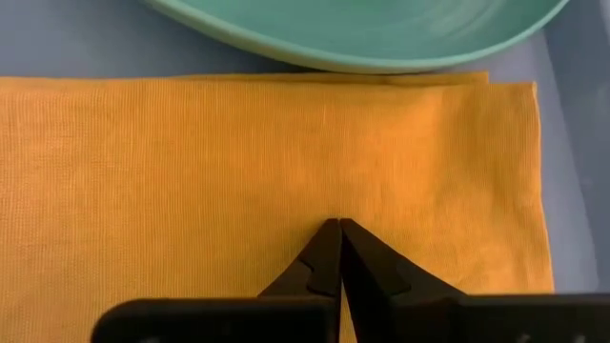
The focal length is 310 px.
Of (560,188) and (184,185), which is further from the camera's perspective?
(560,188)

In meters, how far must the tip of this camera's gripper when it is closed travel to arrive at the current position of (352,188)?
0.016

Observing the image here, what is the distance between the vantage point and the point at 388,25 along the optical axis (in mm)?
117

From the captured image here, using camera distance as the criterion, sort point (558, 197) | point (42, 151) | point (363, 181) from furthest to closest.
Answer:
1. point (558, 197)
2. point (363, 181)
3. point (42, 151)

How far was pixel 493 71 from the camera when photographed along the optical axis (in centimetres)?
13.7

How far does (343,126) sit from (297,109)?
0.058 feet

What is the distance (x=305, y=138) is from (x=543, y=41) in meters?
0.132

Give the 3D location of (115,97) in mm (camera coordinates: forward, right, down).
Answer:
(92, -57, -23)

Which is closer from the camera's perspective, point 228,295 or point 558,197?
point 228,295

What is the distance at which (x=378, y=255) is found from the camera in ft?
0.248

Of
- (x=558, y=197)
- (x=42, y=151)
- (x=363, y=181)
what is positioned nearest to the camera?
(x=42, y=151)

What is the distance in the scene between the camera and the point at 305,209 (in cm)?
10.7

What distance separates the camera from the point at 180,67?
3.87 inches

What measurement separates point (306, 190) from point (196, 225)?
0.123 feet

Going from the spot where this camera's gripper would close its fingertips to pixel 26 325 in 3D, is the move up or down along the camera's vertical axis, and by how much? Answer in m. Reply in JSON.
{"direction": "down", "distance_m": 0.021}

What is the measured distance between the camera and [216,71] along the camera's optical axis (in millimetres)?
102

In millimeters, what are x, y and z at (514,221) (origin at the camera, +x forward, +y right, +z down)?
(126, 85, 19)

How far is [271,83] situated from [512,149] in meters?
0.101

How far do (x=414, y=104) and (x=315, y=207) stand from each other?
56mm

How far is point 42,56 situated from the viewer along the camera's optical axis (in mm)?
87

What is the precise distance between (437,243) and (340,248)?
55mm

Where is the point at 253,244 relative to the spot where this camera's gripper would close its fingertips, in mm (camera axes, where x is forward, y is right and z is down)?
(-9, -28, 4)

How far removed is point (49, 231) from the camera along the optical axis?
84 mm

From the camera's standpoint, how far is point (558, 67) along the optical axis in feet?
0.490

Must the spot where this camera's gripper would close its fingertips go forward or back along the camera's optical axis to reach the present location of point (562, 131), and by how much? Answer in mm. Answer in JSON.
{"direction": "forward", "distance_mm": 34}

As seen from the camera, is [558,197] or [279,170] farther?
[558,197]

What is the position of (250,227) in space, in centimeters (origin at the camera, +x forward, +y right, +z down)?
(10.1, -1.9, 1.7)
